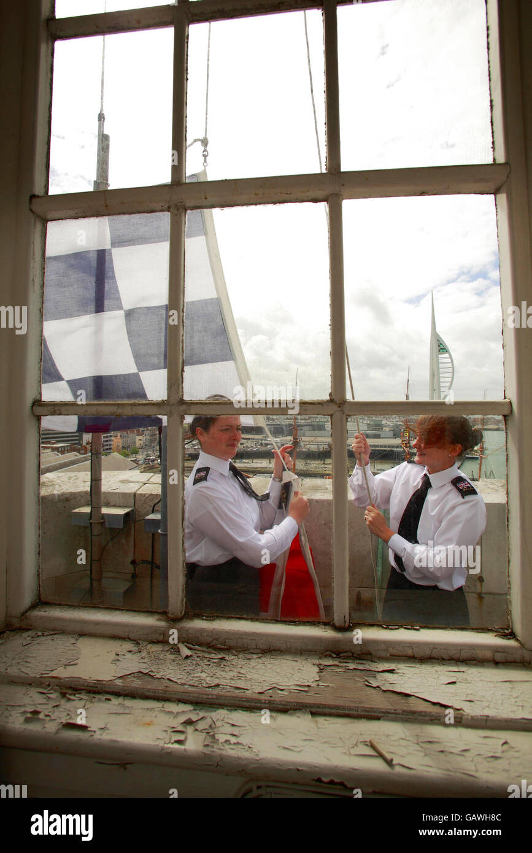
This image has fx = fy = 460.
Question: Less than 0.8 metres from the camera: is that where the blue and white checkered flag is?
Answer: no

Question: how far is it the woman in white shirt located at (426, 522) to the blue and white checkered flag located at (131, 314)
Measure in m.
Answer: 1.47 metres

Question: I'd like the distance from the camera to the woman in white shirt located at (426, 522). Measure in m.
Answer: 1.90 metres

